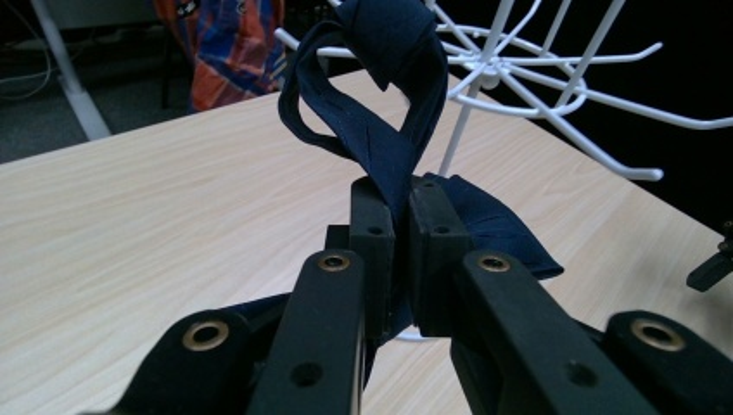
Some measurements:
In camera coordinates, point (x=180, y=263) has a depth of 31 centimetres.
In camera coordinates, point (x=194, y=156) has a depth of 41 centimetres.
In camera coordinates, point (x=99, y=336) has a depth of 26 centimetres.
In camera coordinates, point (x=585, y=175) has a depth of 51 centimetres.
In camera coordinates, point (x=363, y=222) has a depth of 9 centimetres.
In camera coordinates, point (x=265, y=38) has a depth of 100 centimetres.
